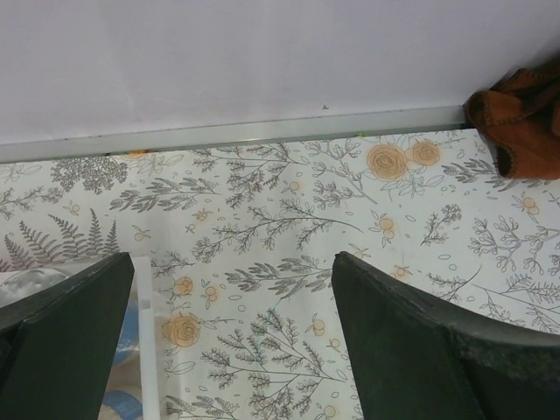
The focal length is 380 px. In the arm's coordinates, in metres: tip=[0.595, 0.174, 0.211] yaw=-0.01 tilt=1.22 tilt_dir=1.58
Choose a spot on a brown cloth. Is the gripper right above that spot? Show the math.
Brown cloth: pixel (535, 114)
Spot straight below the gripper: (243, 311)
Offset right in the image ≈ 0.283 m
Offset up in the image ≈ 0.180 m
Image right, in the arm's axes = (cos(yaw), sin(yaw)) = (cos(-0.01), sin(-0.01)) = (1.000, -0.010)
Image up, in the arm's axes = (-sin(yaw), cos(yaw)) = (0.010, 1.000)
Move = offset right × image right + offset up × image up = 0.283 × (1.000, -0.010) + 0.180 × (0.010, 1.000) = (0.285, 0.177) m
Goal = tip + move = (0.595, 0.174) + (0.285, 0.177) = (0.880, 0.351) m
Distance to move = √(0.285² + 0.177²) = 0.335 m
Lined up (within 0.02 m)? 0.335 ≥ 0.02, so no
